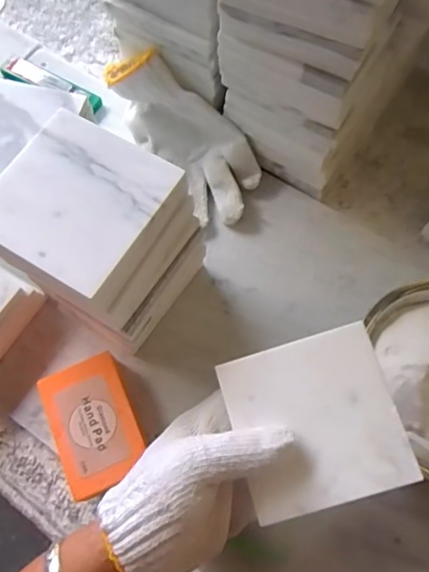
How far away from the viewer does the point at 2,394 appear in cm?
42.4

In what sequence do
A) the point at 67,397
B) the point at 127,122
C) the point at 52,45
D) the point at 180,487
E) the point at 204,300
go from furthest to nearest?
the point at 52,45
the point at 127,122
the point at 204,300
the point at 67,397
the point at 180,487

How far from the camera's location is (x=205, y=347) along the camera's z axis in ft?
1.415

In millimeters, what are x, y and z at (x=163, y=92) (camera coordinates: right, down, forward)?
(-44, -168, 446)

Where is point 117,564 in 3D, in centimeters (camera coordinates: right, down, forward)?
(-5.4, 15.7, 28.8)

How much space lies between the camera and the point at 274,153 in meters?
0.467

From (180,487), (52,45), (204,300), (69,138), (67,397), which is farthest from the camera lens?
(52,45)

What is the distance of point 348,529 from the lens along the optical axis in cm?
36.6

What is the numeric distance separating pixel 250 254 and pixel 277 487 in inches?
8.31

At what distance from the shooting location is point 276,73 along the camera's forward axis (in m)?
0.367

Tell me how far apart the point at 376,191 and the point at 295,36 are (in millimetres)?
201

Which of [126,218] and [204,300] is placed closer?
[126,218]

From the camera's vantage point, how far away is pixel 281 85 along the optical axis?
376 millimetres

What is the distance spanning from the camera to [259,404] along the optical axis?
32.8cm

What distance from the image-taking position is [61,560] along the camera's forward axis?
298mm

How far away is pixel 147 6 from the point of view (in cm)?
39.8

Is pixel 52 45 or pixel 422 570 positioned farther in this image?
pixel 52 45

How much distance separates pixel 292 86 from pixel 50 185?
0.601 ft

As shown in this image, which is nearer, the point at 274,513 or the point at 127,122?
the point at 274,513

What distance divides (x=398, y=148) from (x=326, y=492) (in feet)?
1.132

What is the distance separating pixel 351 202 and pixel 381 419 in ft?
0.772

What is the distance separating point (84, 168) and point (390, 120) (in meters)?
0.334

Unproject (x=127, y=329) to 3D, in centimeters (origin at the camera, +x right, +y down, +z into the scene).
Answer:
(-6.2, 3.1, 36.3)
